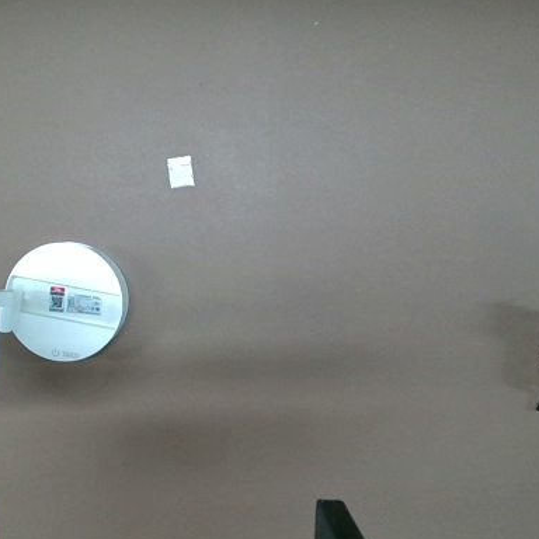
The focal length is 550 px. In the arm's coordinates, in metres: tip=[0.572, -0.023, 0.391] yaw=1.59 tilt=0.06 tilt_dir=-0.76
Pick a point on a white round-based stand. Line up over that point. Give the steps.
White round-based stand: pixel (63, 302)
Where the gripper would land: (198, 315)
Offset right in the image ≈ -0.132 m
Offset up in the image ≈ 0.019 m
Image right, in the arm's axes = (cos(yaw), sin(yaw)) = (cos(1.59), sin(1.59)) = (-0.019, 1.000)
Image up, in the arm's axes = (-sin(yaw), cos(yaw)) = (-1.000, -0.019)
Move = offset right × image right + offset up × image up = -0.132 × (-0.019, 1.000) + 0.019 × (-1.000, -0.019) = (-0.016, -0.132) m
Target = tip + move = (0.572, -0.023) + (-0.016, -0.132) = (0.556, -0.155) m
Length of the move = √((-0.016)² + (-0.132)²) = 0.133 m
Lined up already (within 0.02 m)? 0.133 ≥ 0.02, so no
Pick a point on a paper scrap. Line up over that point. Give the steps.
Paper scrap: pixel (178, 171)
Where the gripper would land: (198, 315)
Offset right in the image ≈ -0.017 m
Offset up in the image ≈ 0.144 m
Image right, in the arm's axes = (cos(yaw), sin(yaw)) = (cos(1.59), sin(1.59)) = (-0.019, 1.000)
Image up, in the arm's axes = (-sin(yaw), cos(yaw)) = (-1.000, -0.019)
Move = offset right × image right + offset up × image up = -0.017 × (-0.019, 1.000) + 0.144 × (-1.000, -0.019) = (-0.144, -0.020) m
Target = tip + move = (0.572, -0.023) + (-0.144, -0.020) = (0.428, -0.043) m
Length of the move = √((-0.144)² + (-0.020)²) = 0.145 m
Lined up already (within 0.02 m)? 0.145 ≥ 0.02, so no
